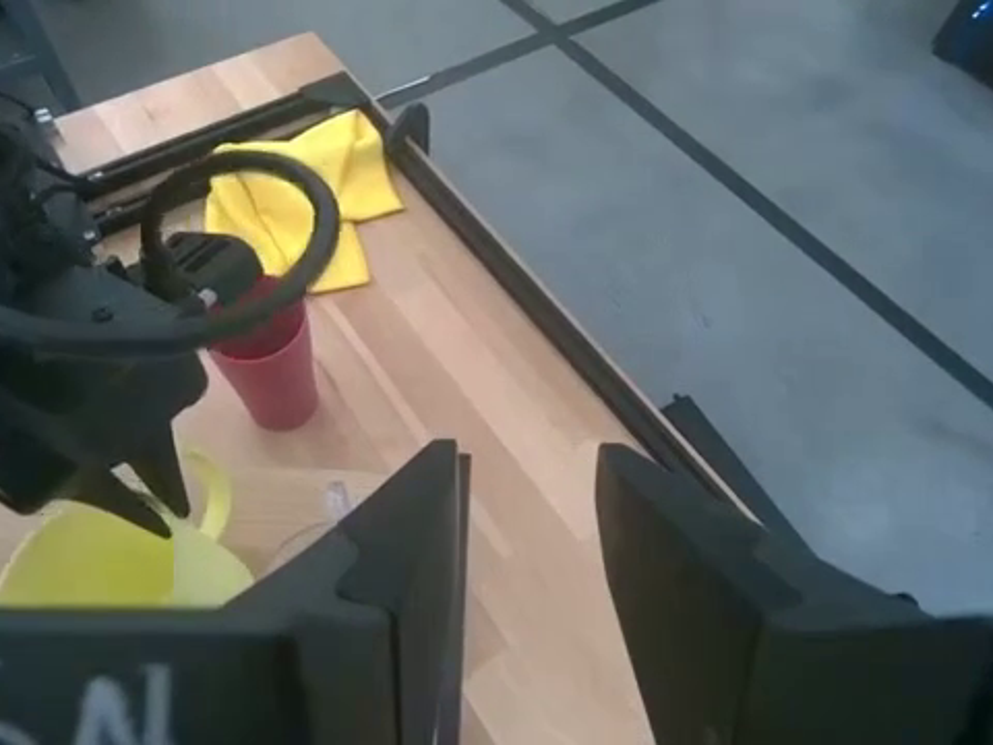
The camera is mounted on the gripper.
- Suppose someone pokes the lime-yellow mug @ (114, 555) so it slides left in the picture; does it go toward the centre or away from the centre of the frame?
- Away from the centre
- In a camera coordinate system whose z axis points into the scene, would the lime-yellow mug @ (114, 555) sit at a higher z than the red tumbler @ (267, 361)?
- No
- In 'from the camera, the lime-yellow mug @ (114, 555) is on the ___ of the red tumbler @ (267, 361)', which option is correct, left or right?
- Left
